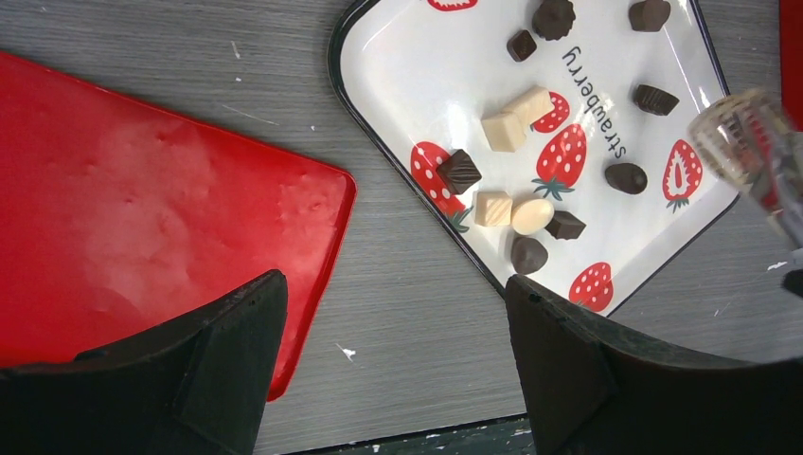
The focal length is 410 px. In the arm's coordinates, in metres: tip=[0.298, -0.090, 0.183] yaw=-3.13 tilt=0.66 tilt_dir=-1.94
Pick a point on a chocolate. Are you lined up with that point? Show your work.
Chocolate: at (458, 172)
Where the gripper would land if lowered straight down: (335, 196)
Offset right in the picture ≈ 0.091 m
Offset up in the picture ≈ 0.016 m
Picture right, in the arm's axes = (cos(yaw), sin(yaw)) = (cos(-3.13), sin(-3.13)) = (-1.000, -0.012)
Picture up, in the arm's axes = (-sin(yaw), cos(yaw)) = (0.012, -1.000)
Move = offset right × picture right + offset up × picture up = 0.091 × (-1.000, -0.012) + 0.016 × (0.012, -1.000) = (-0.091, -0.017) m
New position = tip + move = (0.298, -0.090) + (-0.091, -0.017) = (0.207, -0.107) m
Length of the move = √((-0.091)² + (-0.017)²) = 0.093 m
Lined up (within 0.02 m)? 0.093 ≥ 0.02, so no
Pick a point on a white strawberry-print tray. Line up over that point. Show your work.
White strawberry-print tray: at (425, 71)
Where the gripper would land if lowered straight down: (335, 196)
Offset right in the picture ≈ 0.066 m
Offset up in the picture ≈ 0.088 m
Picture right, in the arm's axes = (cos(yaw), sin(yaw)) = (cos(-3.13), sin(-3.13)) = (-1.000, -0.012)
Picture up, in the arm's axes = (-sin(yaw), cos(yaw)) = (0.012, -1.000)
Move = offset right × picture right + offset up × picture up = 0.066 × (-1.000, -0.012) + 0.088 × (0.012, -1.000) = (-0.065, -0.089) m
New position = tip + move = (0.298, -0.090) + (-0.065, -0.089) = (0.233, -0.179) m
Length of the move = √((-0.065)² + (-0.089)²) = 0.110 m
Lined up before the move (within 0.02 m)? 0.110 ≥ 0.02, so no
